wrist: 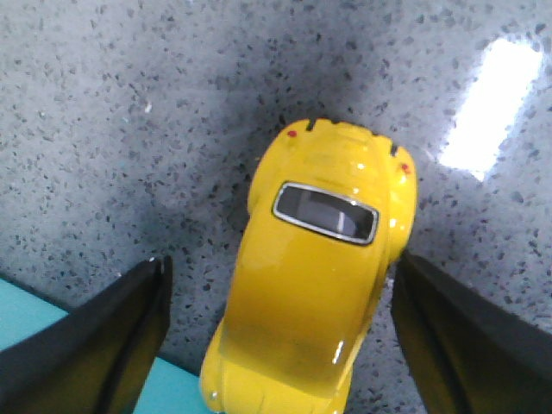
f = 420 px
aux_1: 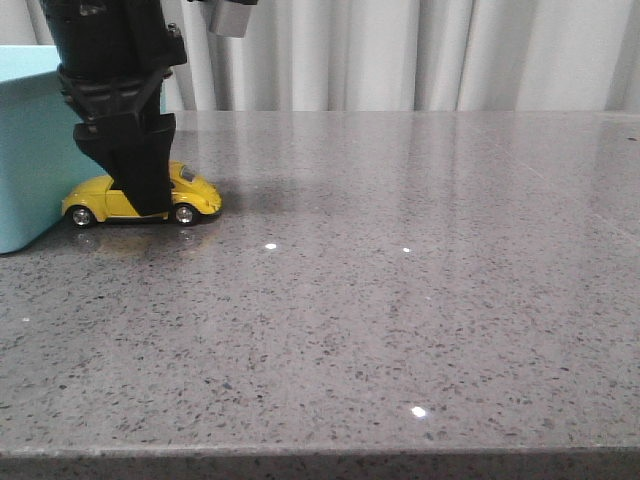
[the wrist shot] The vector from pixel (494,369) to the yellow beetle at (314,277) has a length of 0.043m.
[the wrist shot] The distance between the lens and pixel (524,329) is 0.073m.
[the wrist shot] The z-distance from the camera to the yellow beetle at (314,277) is 0.103m.
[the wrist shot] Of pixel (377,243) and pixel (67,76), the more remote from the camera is pixel (67,76).
